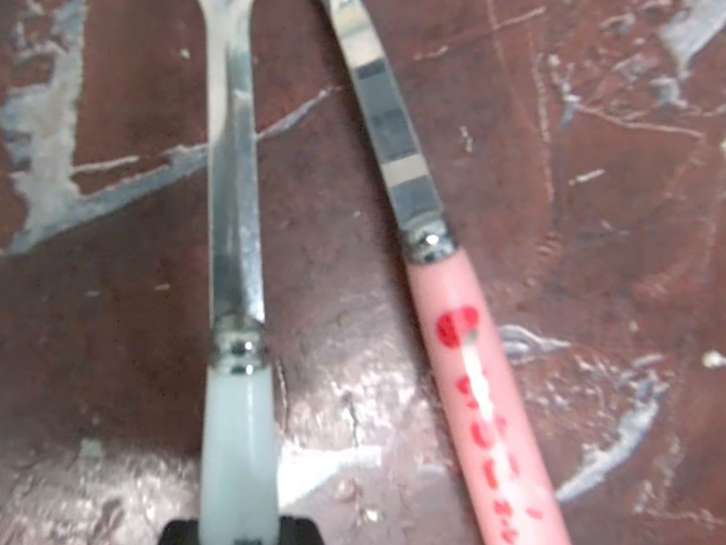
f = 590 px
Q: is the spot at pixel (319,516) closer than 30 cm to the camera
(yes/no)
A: yes
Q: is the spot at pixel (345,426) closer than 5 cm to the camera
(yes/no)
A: no
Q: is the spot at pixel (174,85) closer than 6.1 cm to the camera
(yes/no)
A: no
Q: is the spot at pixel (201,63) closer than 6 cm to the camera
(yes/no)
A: no
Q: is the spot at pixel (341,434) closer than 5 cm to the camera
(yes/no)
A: no
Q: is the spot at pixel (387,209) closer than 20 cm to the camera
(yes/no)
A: yes
